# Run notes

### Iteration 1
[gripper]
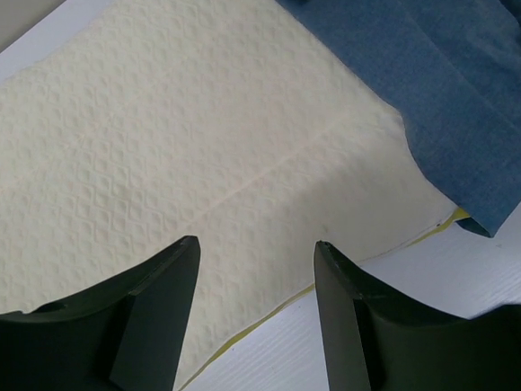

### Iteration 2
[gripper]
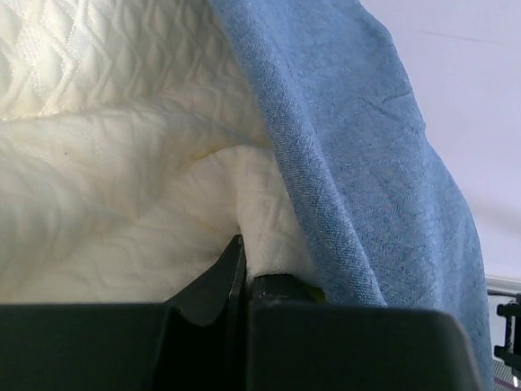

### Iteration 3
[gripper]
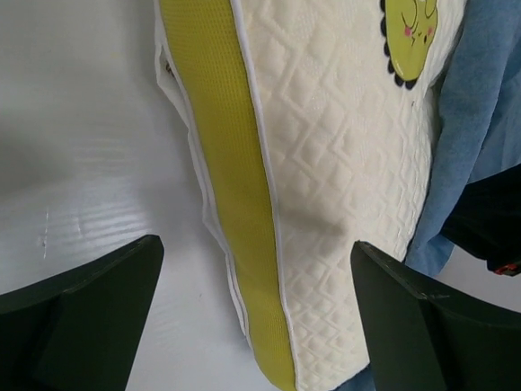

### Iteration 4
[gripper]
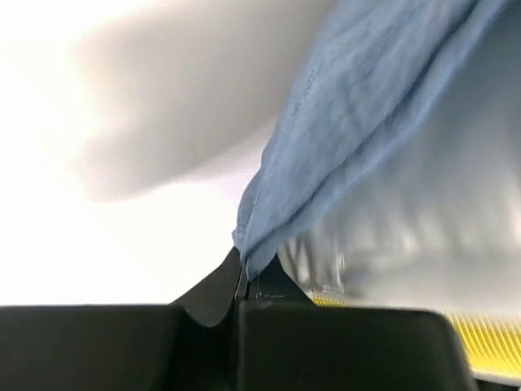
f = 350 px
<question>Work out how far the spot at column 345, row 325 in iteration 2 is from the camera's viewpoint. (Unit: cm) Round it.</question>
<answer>3 centimeters.</answer>
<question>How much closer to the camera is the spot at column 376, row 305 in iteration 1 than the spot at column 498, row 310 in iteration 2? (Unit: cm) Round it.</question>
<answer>31 centimeters.</answer>
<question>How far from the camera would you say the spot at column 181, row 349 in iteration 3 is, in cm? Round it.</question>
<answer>25 centimeters.</answer>
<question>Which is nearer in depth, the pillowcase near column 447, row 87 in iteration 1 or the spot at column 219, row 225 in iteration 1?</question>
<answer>The pillowcase near column 447, row 87 in iteration 1.</answer>
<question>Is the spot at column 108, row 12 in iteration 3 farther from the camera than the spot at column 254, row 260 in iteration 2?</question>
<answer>Yes.</answer>
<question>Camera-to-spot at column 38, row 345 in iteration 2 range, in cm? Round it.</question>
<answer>3 centimeters.</answer>
